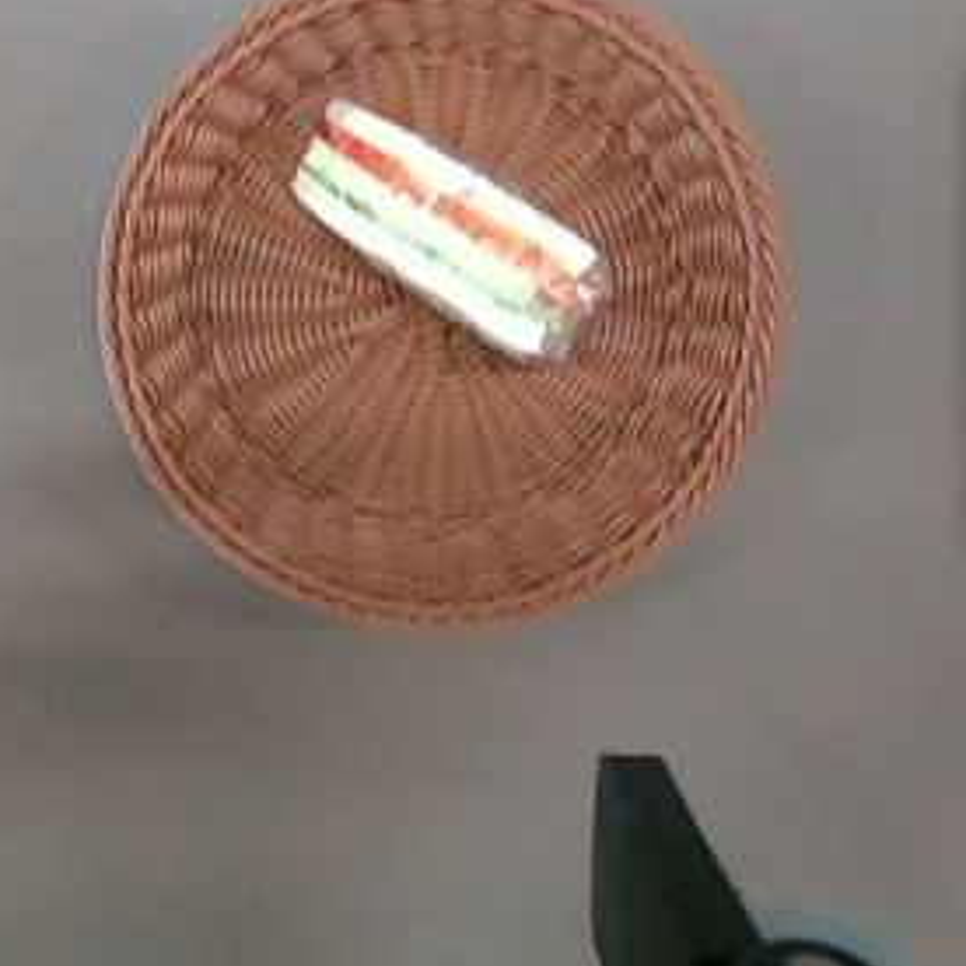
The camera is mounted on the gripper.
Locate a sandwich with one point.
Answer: [449, 229]
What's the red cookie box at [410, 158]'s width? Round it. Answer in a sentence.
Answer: I can't tell, because I don't see any red cookie box.
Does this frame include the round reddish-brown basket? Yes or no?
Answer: yes
